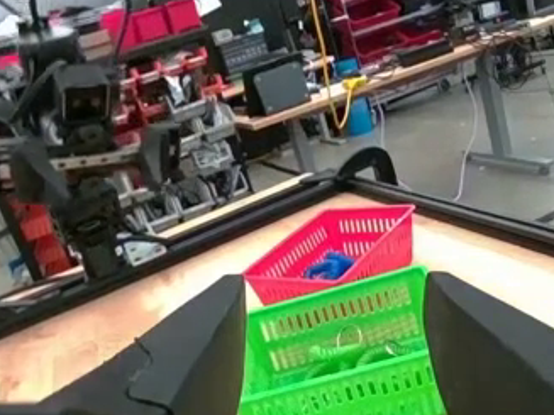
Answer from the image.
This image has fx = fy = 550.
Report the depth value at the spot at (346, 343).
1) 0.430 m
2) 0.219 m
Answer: 1)
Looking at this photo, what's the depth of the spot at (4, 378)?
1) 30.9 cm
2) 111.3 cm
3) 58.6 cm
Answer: 3)
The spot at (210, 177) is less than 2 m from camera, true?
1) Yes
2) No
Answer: 2)
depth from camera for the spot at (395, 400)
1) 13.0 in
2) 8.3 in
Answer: 1)
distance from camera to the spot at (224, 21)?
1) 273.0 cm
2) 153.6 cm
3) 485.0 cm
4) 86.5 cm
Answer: 3)
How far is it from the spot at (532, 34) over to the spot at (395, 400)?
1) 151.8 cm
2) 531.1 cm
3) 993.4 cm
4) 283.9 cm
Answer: 4)
